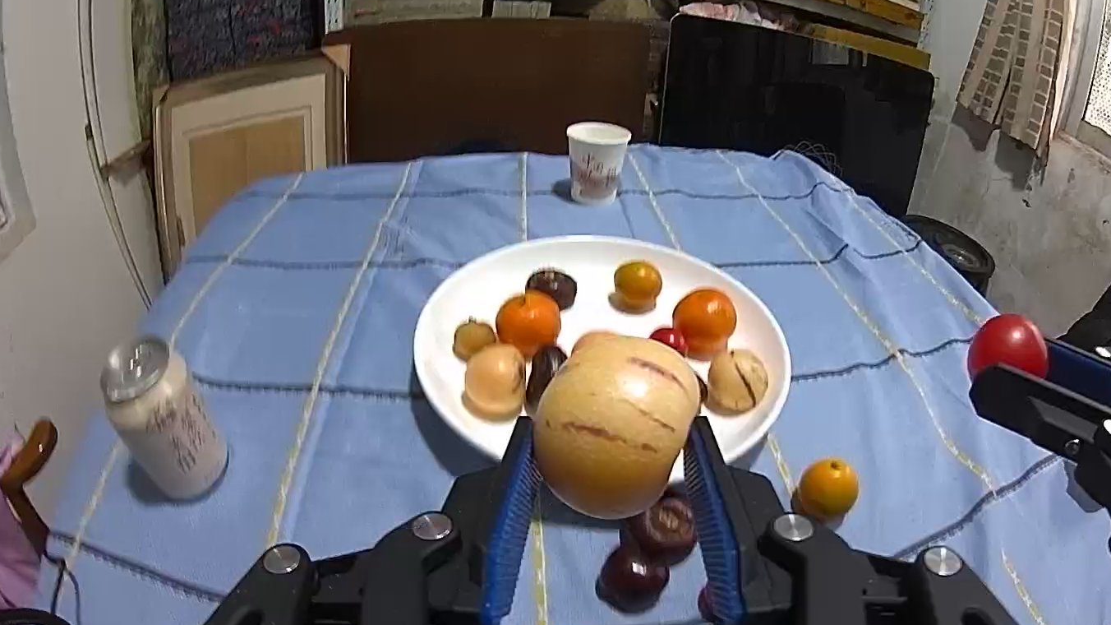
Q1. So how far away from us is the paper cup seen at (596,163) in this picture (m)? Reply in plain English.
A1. The paper cup seen at (596,163) appears at a camera distance of 0.55 m.

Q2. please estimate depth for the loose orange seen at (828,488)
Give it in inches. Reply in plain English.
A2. The loose orange seen at (828,488) lies at roughly 10 in from the camera.

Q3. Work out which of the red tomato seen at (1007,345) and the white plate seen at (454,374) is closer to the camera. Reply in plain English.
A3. Between the red tomato seen at (1007,345) and the white plate seen at (454,374), the one that comes first in depth is the red tomato.

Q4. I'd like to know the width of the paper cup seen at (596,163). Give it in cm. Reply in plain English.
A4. The paper cup seen at (596,163) has a width of 6 cm.

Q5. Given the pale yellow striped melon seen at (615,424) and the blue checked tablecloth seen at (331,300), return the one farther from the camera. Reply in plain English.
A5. In terms of distance to the camera, between the pale yellow striped melon seen at (615,424) and the blue checked tablecloth seen at (331,300) the larger belongs to the blue checked tablecloth.

